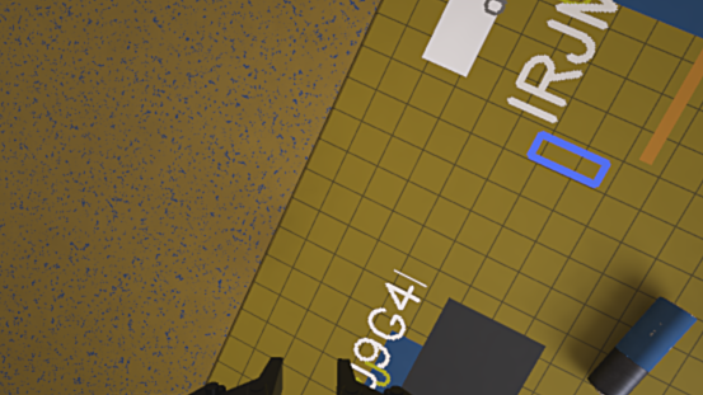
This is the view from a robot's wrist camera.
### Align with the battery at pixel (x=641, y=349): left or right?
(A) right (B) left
A

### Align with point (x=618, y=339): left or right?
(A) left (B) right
B

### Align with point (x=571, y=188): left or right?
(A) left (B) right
B

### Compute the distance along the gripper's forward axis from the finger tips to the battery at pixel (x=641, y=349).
9 mm

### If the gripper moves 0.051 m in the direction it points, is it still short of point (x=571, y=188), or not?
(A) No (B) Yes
A

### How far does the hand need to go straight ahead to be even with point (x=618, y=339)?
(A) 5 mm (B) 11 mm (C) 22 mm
C

